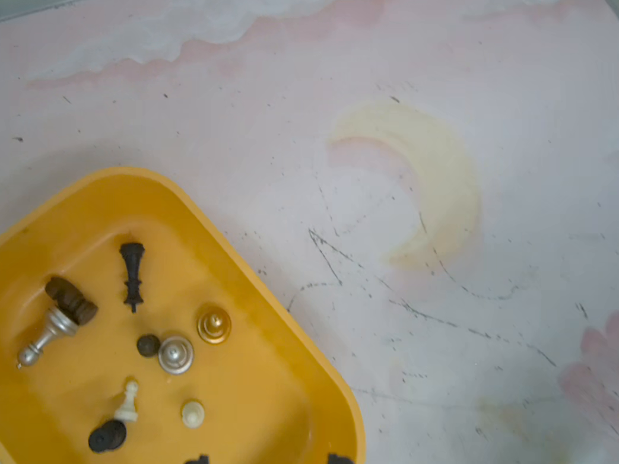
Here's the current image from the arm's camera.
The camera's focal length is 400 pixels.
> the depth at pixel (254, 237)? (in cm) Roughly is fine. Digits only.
32
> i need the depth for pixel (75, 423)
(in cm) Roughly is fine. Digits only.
25
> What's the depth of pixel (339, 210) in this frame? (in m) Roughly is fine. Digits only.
0.35
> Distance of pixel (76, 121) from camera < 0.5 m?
Yes
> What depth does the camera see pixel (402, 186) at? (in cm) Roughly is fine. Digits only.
37
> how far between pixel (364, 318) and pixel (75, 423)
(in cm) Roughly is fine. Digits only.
22
